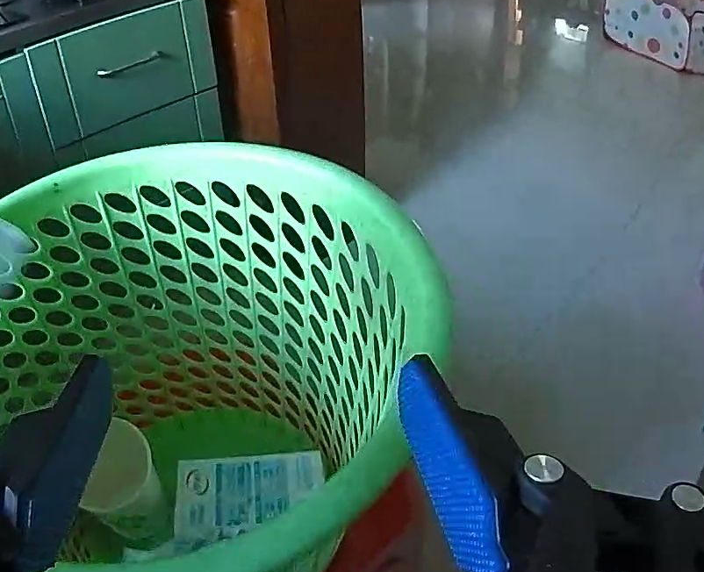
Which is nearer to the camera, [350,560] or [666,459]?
[350,560]

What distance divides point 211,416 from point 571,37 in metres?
3.639

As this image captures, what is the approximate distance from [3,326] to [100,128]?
0.788 m

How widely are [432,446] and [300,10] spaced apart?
3.550ft

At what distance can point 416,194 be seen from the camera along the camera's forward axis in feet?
5.553

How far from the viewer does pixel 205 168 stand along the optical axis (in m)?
0.318

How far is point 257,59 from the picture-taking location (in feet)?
3.402

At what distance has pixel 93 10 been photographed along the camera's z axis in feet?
2.649

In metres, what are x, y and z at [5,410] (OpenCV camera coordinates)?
(-0.207, 0.083, 0.277)

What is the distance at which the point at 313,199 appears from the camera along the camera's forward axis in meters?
0.299

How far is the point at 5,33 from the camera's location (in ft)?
2.341

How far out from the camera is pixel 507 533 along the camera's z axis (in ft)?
0.242

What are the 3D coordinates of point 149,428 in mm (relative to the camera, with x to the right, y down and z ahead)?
(-160, 120, 410)

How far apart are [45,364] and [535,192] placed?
1.650 m

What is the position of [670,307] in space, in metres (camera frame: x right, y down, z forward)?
(0.876, 0.081, 1.295)

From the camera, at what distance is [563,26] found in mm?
3363

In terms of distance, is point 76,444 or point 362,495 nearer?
point 76,444

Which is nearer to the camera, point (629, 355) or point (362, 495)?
point (362, 495)

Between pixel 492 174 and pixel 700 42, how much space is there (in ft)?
7.326

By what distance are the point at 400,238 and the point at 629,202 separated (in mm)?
1730

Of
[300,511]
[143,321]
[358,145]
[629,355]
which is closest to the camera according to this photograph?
[300,511]

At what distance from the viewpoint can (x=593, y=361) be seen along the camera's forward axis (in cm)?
117.8

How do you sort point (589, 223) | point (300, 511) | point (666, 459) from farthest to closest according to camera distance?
point (589, 223)
point (666, 459)
point (300, 511)
